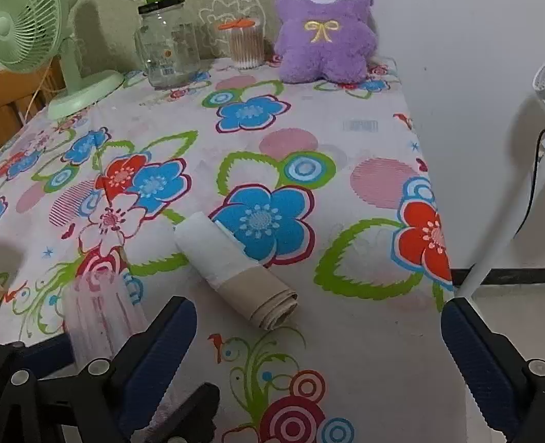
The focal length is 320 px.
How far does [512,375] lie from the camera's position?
0.187ft

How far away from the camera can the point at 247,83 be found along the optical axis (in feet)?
1.345

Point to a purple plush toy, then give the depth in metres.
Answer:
[326, 25], 0.344 metres

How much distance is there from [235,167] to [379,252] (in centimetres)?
14.4

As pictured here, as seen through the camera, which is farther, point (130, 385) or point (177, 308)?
point (177, 308)

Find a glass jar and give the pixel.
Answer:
[166, 40]

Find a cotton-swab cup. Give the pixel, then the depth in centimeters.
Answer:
(246, 46), 43.4 centimeters

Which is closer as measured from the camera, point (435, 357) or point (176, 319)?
point (176, 319)

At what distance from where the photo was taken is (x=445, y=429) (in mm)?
111

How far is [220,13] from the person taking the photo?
470 mm

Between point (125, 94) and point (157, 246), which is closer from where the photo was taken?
point (157, 246)

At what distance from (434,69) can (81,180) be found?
1.848 feet

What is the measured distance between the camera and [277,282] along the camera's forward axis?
0.553ft

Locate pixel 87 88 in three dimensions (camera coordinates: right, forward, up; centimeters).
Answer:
(-35.6, 48.4, 24.1)

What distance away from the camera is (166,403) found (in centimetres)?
13.9

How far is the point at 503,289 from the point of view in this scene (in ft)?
2.856

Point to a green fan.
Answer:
(33,25)

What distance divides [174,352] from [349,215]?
157 millimetres

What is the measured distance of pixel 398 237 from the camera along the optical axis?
0.197m

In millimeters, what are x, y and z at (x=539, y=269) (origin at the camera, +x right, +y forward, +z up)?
(898, 789, -175)

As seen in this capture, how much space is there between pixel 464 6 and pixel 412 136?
33.3 cm
